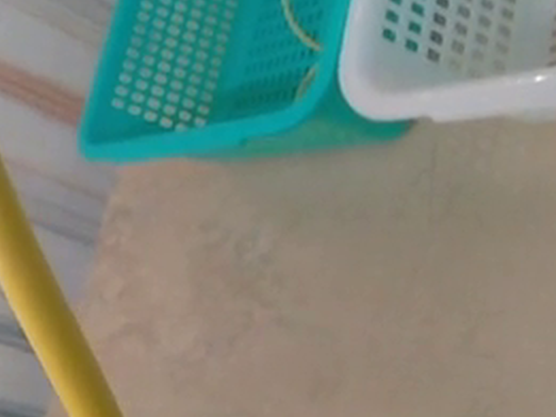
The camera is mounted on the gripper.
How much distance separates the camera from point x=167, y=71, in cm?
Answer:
65.2
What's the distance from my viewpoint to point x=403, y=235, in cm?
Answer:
50.1
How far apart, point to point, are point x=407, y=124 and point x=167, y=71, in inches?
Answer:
8.7
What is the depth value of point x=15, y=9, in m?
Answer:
0.782
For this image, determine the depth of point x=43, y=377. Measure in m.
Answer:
0.799
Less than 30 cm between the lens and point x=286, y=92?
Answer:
no
